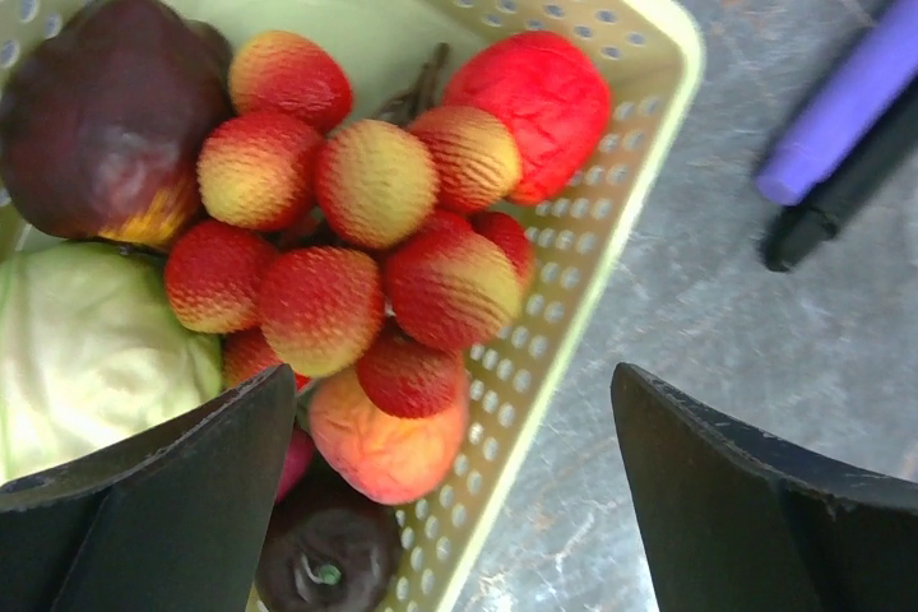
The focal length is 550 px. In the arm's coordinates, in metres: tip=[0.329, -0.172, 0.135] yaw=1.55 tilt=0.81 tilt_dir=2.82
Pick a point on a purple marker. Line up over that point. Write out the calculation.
Purple marker: pixel (899, 45)
Where the gripper would land: (430, 359)
Gap right in the image: about 0.283 m
Gap up in the image: about 0.143 m
Image right, in the arm's axes = (cos(yaw), sin(yaw)) = (cos(1.55), sin(1.55)) = (0.021, 1.000)
Image up, in the arm's axes = (-sin(yaw), cos(yaw)) = (-1.000, 0.021)
Move = gap right * image right + gap up * image up = 0.283 * (0.021, 1.000) + 0.143 * (-1.000, 0.021) = (-0.137, 0.286) m
New position = tip + move = (0.329, -0.172) + (-0.137, 0.286) = (0.192, 0.114) m
Distance to move = sqrt((-0.137)^2 + 0.286^2) = 0.317 m
Lined up to begin with (within 0.02 m)? 0.317 >= 0.02, so no
